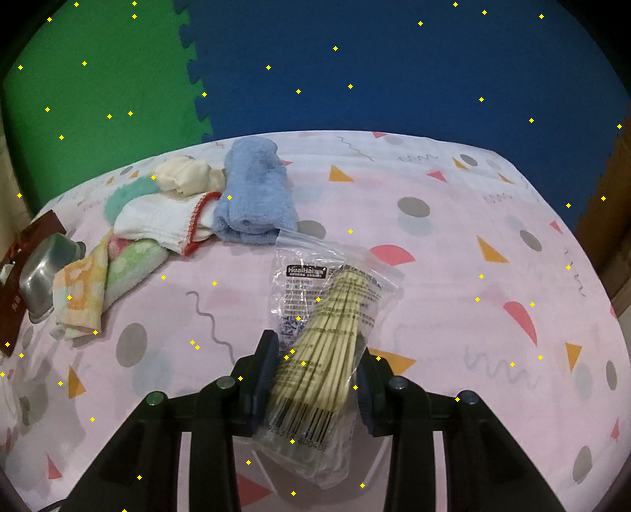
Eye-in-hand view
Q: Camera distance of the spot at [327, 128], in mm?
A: About 341 millimeters from the camera.
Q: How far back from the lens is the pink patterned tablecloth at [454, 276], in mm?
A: The camera is 150 millimeters from the pink patterned tablecloth at [454, 276].
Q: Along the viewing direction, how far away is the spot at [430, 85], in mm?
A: The depth is 264 millimeters.
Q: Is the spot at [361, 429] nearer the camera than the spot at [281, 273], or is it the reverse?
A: The spot at [361, 429], I think.
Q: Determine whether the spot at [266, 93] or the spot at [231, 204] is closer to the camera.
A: The spot at [231, 204] is the nearer one.
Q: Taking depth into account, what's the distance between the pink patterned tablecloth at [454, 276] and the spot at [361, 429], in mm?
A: Around 118 millimeters.
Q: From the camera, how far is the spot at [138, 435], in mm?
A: Its depth is about 46 millimeters.
